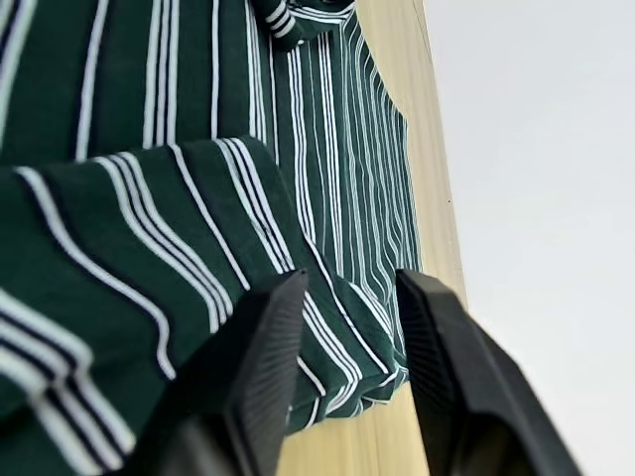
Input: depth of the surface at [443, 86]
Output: ~70 cm
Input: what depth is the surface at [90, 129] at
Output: ~12 cm
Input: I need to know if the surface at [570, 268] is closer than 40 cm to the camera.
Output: no
